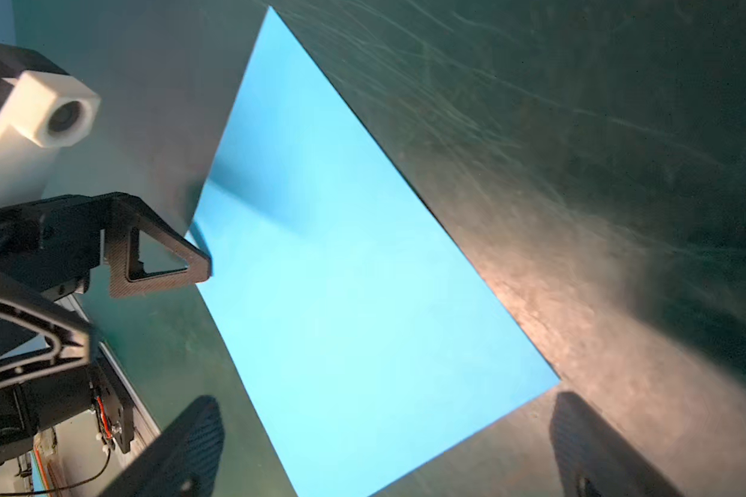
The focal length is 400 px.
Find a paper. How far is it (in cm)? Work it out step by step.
Position in the image: (382, 353)
Endpoints: (232, 110), (437, 454)
Apparent size = √((437 − 232)² + (454 − 110)²) = 400 px
True size ≈ 19.4 cm
Distance = focal length × true size / apparent size = 400 × 19.4 / 400 = 19.4 cm
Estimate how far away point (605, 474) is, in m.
0.08
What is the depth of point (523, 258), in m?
0.13
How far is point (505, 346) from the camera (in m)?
0.14
